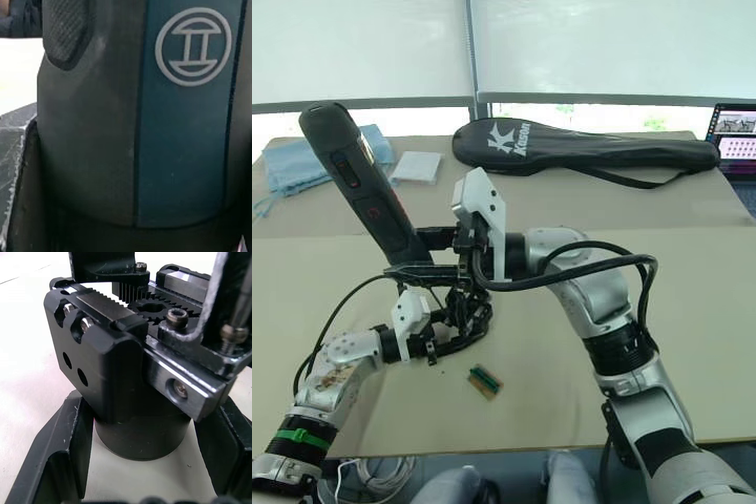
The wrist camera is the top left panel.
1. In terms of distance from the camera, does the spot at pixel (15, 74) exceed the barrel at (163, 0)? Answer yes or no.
Yes
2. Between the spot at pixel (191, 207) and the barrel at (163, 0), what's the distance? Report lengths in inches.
About 1.3 inches
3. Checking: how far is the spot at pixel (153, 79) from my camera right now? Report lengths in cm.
About 6.3 centimetres
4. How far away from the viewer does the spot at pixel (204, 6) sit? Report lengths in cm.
About 6.0 centimetres
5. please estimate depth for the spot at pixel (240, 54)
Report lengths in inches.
About 2.6 inches
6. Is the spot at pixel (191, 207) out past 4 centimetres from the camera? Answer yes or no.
Yes
